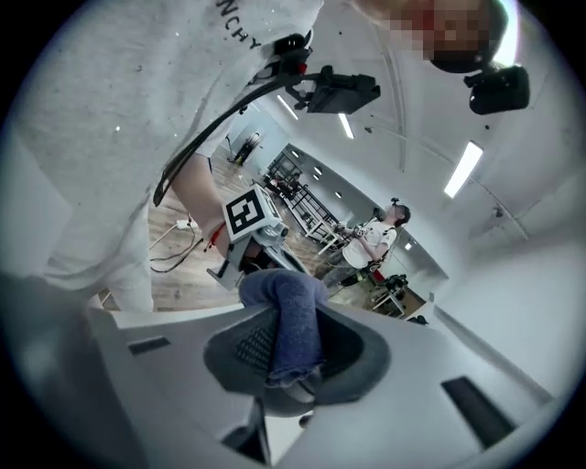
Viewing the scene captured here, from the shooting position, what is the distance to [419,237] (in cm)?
268.8

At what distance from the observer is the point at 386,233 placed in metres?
1.220

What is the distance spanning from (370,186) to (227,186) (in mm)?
3891

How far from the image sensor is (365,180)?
3.852 m

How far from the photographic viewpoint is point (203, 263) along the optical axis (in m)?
1.168

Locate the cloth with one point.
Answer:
(291, 316)

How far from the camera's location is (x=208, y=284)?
105.1 centimetres

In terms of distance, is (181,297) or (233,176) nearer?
(181,297)

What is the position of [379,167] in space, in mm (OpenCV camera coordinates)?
(2541, -2050, 3647)

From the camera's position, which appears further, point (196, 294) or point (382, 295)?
point (382, 295)

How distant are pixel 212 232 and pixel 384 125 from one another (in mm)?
4345

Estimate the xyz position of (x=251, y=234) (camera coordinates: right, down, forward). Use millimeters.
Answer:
(-62, 2, 181)

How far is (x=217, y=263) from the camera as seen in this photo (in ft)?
4.207

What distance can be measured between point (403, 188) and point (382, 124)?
1.797 m

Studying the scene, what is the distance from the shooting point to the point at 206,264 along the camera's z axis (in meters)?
1.180

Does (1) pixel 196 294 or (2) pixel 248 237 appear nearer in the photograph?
(2) pixel 248 237

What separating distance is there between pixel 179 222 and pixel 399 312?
5.931 meters

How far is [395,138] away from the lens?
260.4 cm
